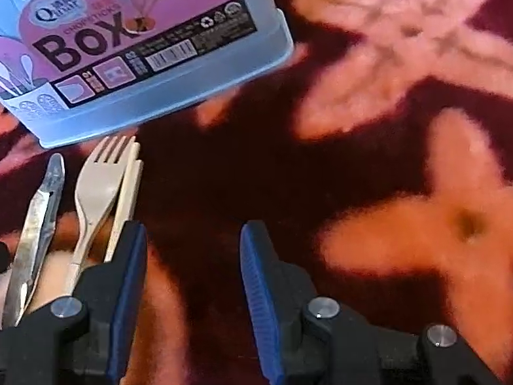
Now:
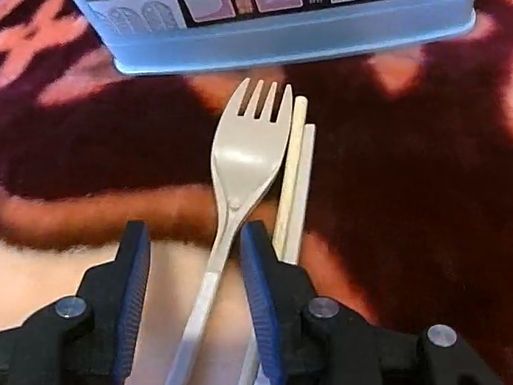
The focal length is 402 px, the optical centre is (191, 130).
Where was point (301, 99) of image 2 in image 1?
[136, 143]
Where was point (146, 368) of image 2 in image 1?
hidden
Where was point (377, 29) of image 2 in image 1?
[204, 80]
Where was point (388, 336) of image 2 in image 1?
on the gripper
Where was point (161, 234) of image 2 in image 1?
[53, 249]
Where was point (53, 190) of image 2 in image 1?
out of view
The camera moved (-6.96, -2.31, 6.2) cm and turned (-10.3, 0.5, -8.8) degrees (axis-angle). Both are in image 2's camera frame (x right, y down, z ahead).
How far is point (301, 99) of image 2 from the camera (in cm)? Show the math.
Same point in image 1: (136, 143)
Lens distortion: small
Corrected for the turn = (136, 143) rotated by (10.3, -0.5, 8.8) degrees = (136, 62)
Parallax in x = 136 − 301 = -165 px
Pixels from centre = 136 − 191 = -55 px
Depth = (focal length × move right − pixels from centre × move ahead) / parallax = (402 × (-6.96) − (-55) × 6.2) / (-165) = (-2797.92 − (-341)) / (-165) = -2456.92 / (-165) = 14.9 cm
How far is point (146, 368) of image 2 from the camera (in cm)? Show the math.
Same point in image 1: hidden, so can't triangulate
Estimated depth ≈ 11.6 cm
